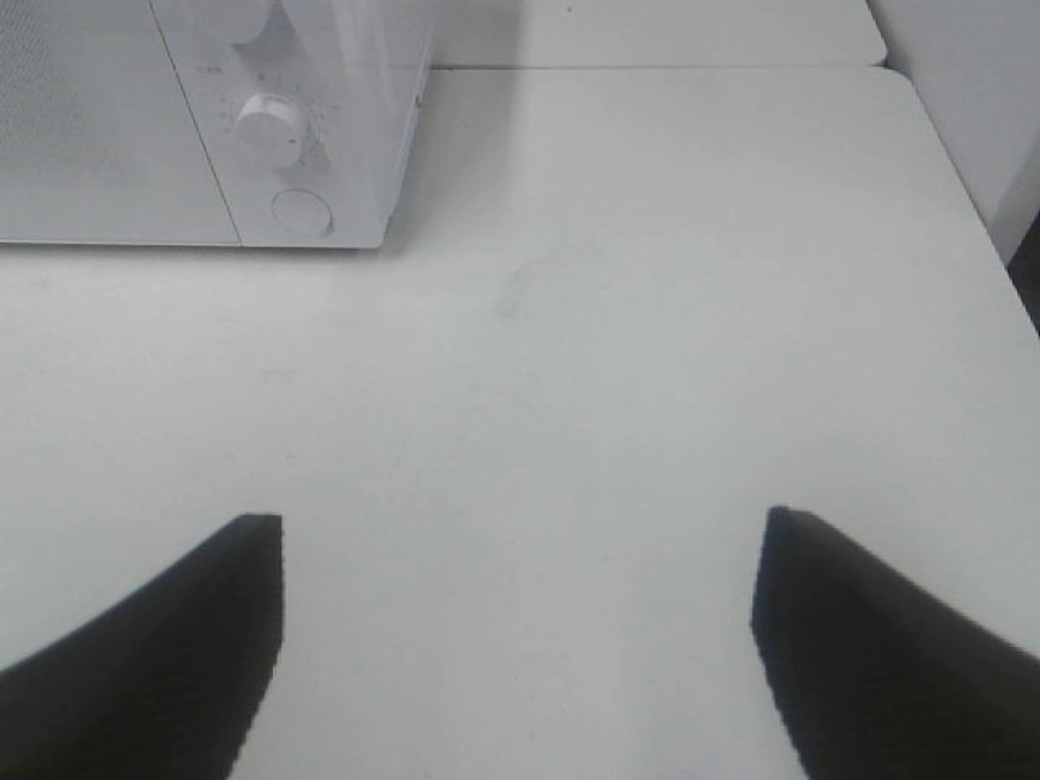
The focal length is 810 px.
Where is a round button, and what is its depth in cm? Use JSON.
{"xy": [298, 210], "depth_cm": 50.6}
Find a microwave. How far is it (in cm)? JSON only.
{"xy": [207, 122], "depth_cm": 46.2}
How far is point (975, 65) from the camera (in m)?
0.58
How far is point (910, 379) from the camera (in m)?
0.47
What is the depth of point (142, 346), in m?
0.50
